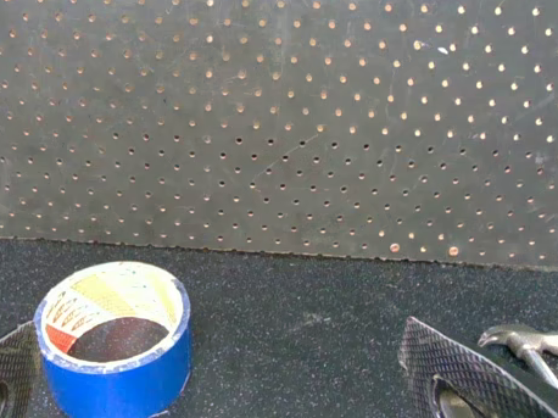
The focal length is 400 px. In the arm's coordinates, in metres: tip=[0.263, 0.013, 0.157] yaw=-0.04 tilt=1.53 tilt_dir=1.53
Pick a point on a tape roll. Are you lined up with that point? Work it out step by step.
Tape roll: at (129, 386)
Spot straight below the gripper: below the image
Gap right in the image: about -0.047 m
Gap up in the image: about 0.060 m
Image right, in the arm's axes = (cos(yaw), sin(yaw)) = (cos(-0.04), sin(-0.04)) = (0.999, -0.040)
Image up, in the arm's axes = (-sin(yaw), cos(yaw)) = (0.040, 0.999)
Move = gap right * image right + gap up * image up = -0.047 * (0.999, -0.040) + 0.060 * (0.040, 0.999) = (-0.045, 0.062) m
Goal = tip + move = (0.263, 0.013) + (-0.045, 0.062) = (0.218, 0.075) m
Distance to move = sqrt((-0.045)^2 + 0.062^2) = 0.077 m
Lined up (within 0.02 m)? 0.077 >= 0.02, so no
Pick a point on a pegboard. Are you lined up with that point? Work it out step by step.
Pegboard: at (357, 118)
Spot straight below the gripper: below the image
Gap right in the image: about 0.101 m
Gap up in the image: about 0.232 m
Image right, in the arm's axes = (cos(yaw), sin(yaw)) = (cos(-0.04), sin(-0.04)) = (0.999, -0.040)
Image up, in the arm's axes = (-sin(yaw), cos(yaw)) = (0.040, 0.999)
Move = gap right * image right + gap up * image up = 0.101 * (0.999, -0.040) + 0.232 * (0.040, 0.999) = (0.110, 0.228) m
Goal = tip + move = (0.263, 0.013) + (0.110, 0.228) = (0.373, 0.241) m
Distance to move = sqrt(0.110^2 + 0.228^2) = 0.253 m
Lined up (within 0.02 m)? 0.253 >= 0.02, so no
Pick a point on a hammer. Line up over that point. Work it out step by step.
Hammer: at (528, 343)
Spot straight below the gripper: below the image
Gap right in the image: about 0.208 m
Gap up in the image: about 0.116 m
Image right, in the arm's axes = (cos(yaw), sin(yaw)) = (cos(-0.04), sin(-0.04)) = (0.999, -0.040)
Image up, in the arm's axes = (-sin(yaw), cos(yaw)) = (0.040, 0.999)
Move = gap right * image right + gap up * image up = 0.208 * (0.999, -0.040) + 0.116 * (0.040, 0.999) = (0.212, 0.108) m
Goal = tip + move = (0.263, 0.013) + (0.212, 0.108) = (0.475, 0.121) m
Distance to move = sqrt(0.212^2 + 0.108^2) = 0.238 m
Lined up already (within 0.02 m)? 0.238 >= 0.02, so no
